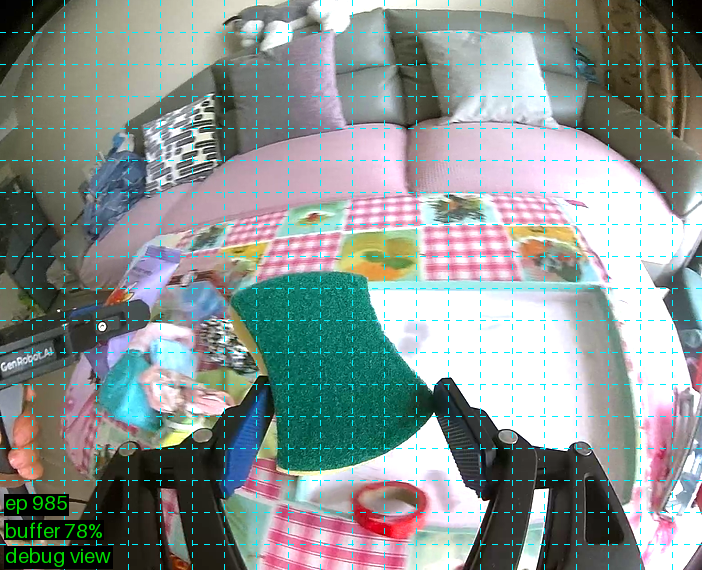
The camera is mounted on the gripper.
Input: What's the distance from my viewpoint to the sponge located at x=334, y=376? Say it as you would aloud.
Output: four inches
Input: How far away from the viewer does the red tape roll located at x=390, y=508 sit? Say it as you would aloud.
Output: seven inches
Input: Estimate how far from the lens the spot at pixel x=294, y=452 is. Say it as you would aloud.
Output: three inches
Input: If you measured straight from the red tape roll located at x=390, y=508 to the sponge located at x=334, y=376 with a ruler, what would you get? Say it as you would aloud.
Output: six inches
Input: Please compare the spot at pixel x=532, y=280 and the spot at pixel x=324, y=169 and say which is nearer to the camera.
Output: the spot at pixel x=532, y=280
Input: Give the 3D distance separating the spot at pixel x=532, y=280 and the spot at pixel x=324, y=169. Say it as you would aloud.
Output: twenty inches
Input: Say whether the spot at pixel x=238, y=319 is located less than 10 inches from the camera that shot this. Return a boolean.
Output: true
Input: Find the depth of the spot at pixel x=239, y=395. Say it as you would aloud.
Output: ten inches
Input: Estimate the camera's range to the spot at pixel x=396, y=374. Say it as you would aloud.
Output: four inches
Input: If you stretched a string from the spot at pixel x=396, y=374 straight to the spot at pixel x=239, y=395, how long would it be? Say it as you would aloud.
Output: eight inches
